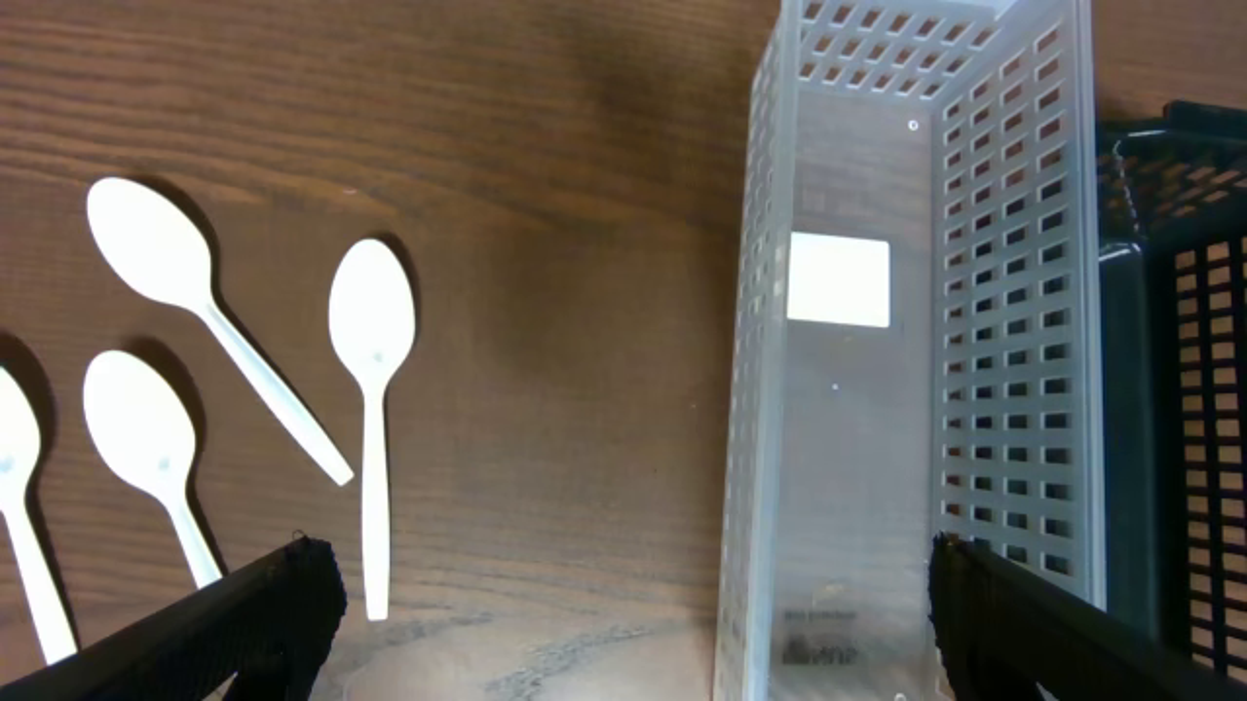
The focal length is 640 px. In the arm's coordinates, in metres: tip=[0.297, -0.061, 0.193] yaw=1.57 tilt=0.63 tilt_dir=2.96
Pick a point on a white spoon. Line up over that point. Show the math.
White spoon: pixel (141, 427)
Spot straight below the gripper: (567, 490)
Gap right in the picture: about -0.187 m
Gap up in the picture: about 0.025 m
Picture right, in the arm's axes = (cos(yaw), sin(yaw)) = (cos(1.57), sin(1.57)) = (0.001, 1.000)
Picture up, in the arm's axes = (-sin(yaw), cos(yaw)) = (-1.000, 0.001)
Move = gap right * picture right + gap up * picture up = -0.187 * (0.001, 1.000) + 0.025 * (-1.000, 0.001) = (-0.025, -0.187) m
Goal = tip + move = (0.297, -0.061) + (-0.025, -0.187) = (0.272, -0.248) m
Length of the move = sqrt((-0.025)^2 + (-0.187)^2) = 0.189 m
Already lined up (within 0.02 m)? 0.189 >= 0.02, so no
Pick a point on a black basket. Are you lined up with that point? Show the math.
Black basket: pixel (1171, 164)
Spot straight below the gripper: (567, 490)
Gap right in the picture: about 0.274 m
Gap up in the picture: about 0.153 m
Picture right, in the arm's axes = (cos(yaw), sin(yaw)) = (cos(1.57), sin(1.57)) = (0.001, 1.000)
Picture up, in the arm's axes = (-sin(yaw), cos(yaw)) = (-1.000, 0.001)
Move = gap right * picture right + gap up * picture up = 0.274 * (0.001, 1.000) + 0.153 * (-1.000, 0.001) = (-0.153, 0.274) m
Goal = tip + move = (0.297, -0.061) + (-0.153, 0.274) = (0.144, 0.213) m
Length of the move = sqrt((-0.153)^2 + 0.274^2) = 0.314 m
Lined up (within 0.02 m)? 0.314 >= 0.02, so no
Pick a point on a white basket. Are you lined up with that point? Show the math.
White basket: pixel (916, 372)
Spot straight below the gripper: (567, 490)
Gap right in the picture: about 0.176 m
Gap up in the picture: about 0.060 m
Picture right, in the arm's axes = (cos(yaw), sin(yaw)) = (cos(1.57), sin(1.57)) = (0.001, 1.000)
Picture up, in the arm's axes = (-sin(yaw), cos(yaw)) = (-1.000, 0.001)
Move = gap right * picture right + gap up * picture up = 0.176 * (0.001, 1.000) + 0.060 * (-1.000, 0.001) = (-0.060, 0.176) m
Goal = tip + move = (0.297, -0.061) + (-0.060, 0.176) = (0.237, 0.115) m
Length of the move = sqrt((-0.060)^2 + 0.176^2) = 0.186 m
Lined up (within 0.02 m)? 0.186 >= 0.02, so no
